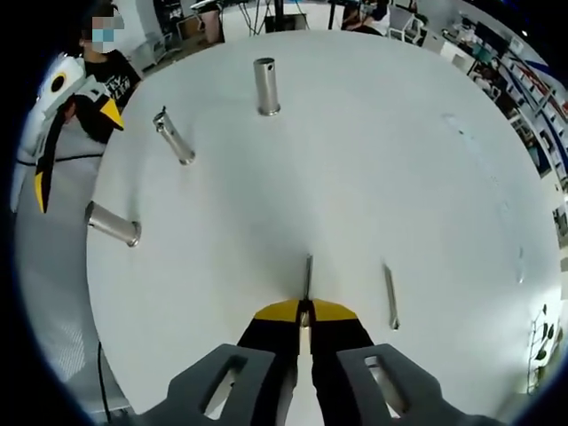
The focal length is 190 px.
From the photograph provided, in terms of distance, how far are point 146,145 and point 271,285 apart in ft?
0.784

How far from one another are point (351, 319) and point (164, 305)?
5.77 inches

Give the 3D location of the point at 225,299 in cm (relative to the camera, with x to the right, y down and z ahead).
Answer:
(-5.1, 6.1, 12.4)

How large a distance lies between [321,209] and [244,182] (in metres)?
0.069

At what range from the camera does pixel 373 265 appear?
132 mm

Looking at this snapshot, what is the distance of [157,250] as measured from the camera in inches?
5.35

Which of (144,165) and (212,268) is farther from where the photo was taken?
(144,165)

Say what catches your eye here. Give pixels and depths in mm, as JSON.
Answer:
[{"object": "thin silver cotter pin", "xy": [306, 278], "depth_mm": 130}, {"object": "white desk", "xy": [425, 132], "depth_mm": 183}]

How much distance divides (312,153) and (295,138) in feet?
0.080

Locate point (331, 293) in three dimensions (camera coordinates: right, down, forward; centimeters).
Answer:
(2.6, 5.4, 12.6)

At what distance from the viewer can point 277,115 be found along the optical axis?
18.6cm

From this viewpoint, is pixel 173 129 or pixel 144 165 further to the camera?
pixel 144 165

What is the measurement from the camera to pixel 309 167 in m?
0.161

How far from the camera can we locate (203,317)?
11.9 centimetres

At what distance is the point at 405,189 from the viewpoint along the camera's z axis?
15.4 cm

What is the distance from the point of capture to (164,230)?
14.2 cm

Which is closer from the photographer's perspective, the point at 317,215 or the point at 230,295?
the point at 230,295

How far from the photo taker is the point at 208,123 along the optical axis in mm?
186
